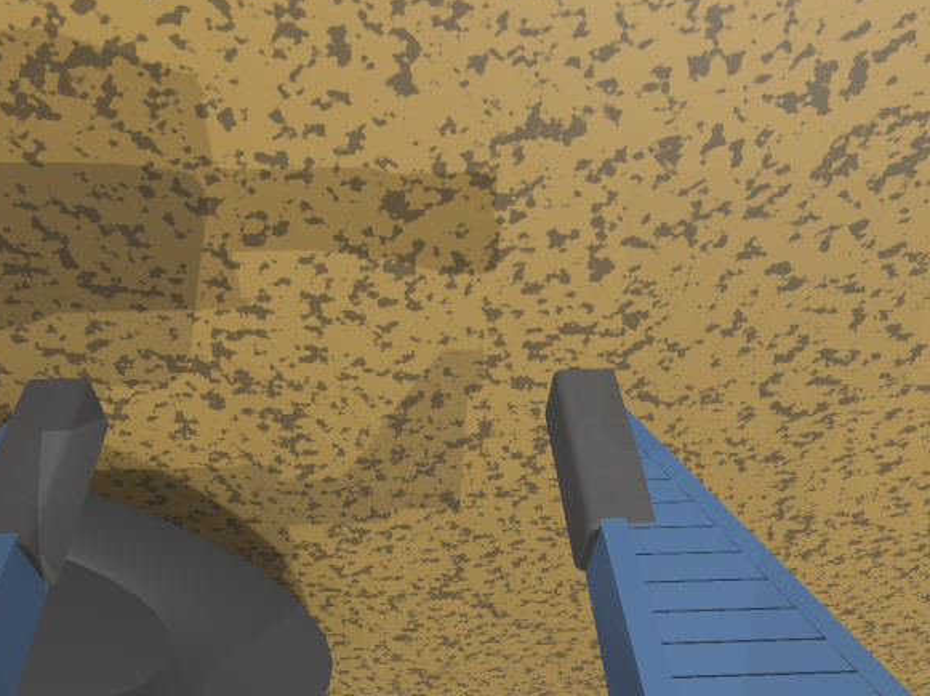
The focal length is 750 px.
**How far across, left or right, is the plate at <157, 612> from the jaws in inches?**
Left 2.3 inches.

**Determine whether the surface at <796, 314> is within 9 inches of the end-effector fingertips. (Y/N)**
Y.

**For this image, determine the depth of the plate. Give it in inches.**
8.3 inches.

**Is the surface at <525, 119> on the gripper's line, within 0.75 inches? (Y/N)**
N.

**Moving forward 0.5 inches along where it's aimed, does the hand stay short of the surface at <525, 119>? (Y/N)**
Y.

